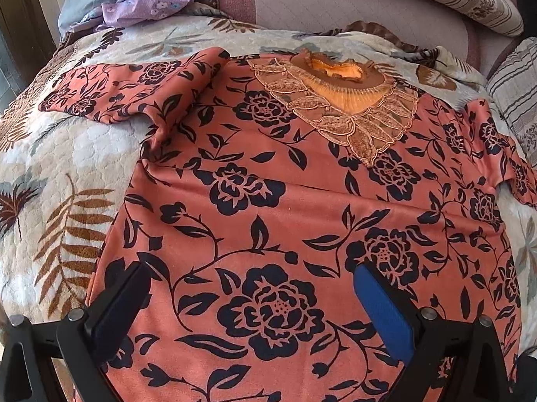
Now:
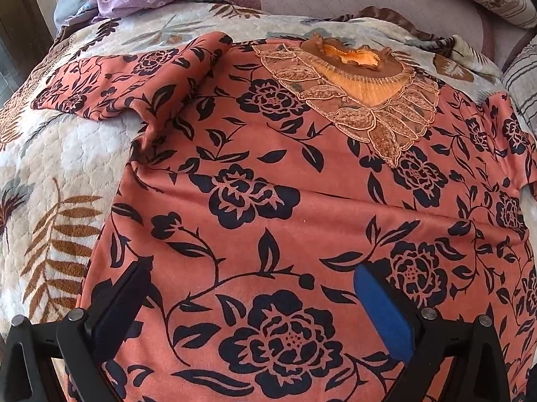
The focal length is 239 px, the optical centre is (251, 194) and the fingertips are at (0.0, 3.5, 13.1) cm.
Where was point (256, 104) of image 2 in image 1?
[250, 113]
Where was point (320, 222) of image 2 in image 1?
[303, 210]
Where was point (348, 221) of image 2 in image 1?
[327, 210]
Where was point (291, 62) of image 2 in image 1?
[282, 76]
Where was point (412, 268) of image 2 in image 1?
[384, 250]
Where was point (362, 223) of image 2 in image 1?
[339, 211]
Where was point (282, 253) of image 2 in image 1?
[270, 234]
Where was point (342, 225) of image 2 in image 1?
[322, 212]
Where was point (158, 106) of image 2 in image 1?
[167, 112]
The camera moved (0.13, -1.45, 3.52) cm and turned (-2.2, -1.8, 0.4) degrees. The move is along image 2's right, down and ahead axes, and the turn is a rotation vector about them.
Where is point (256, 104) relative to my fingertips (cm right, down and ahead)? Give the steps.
In image 1: (250, 113)
Lens distortion: small
With the camera's turn undone = (250, 113) rotated by (2.2, 1.8, -0.4) degrees = (257, 103)
Shift in x = 257 - 256 = 1 px, too small to triangulate
Estimated depth: about 23.8 cm
Right of the camera: about 0.6 cm
Down from the camera: about -9.4 cm
Offset = (right, down, depth) - fingertips = (0.6, -9.4, 23.8) - (0.0, 3.5, 13.1) = (0.6, -12.9, 10.7) cm
Is that point where the fingertips would close? no
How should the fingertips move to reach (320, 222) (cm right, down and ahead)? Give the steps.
In image 1: (303, 210)
Lens distortion: small
With the camera's turn undone = (303, 210) rotated by (2.2, 1.8, -0.4) degrees = (311, 200)
Shift in y = 200 - 222 = -22 px
Pixels from centre = 200 - 194 = 6 px
Depth = (focal length * move down - pixels from centre * move ahead) / shift = (239 * (-1.45) - 6 * 3.52) / (-22) = (-346.55 - 21.12) / (-22) = -367.67 / (-22) = 16.7 cm
Right of the camera: about 5.0 cm
Down from the camera: about 2.1 cm
Offset = (right, down, depth) - fingertips = (5.0, 2.1, 16.7) - (0.0, 3.5, 13.1) = (5.0, -1.4, 3.6) cm
Is that point where the fingertips would close? no
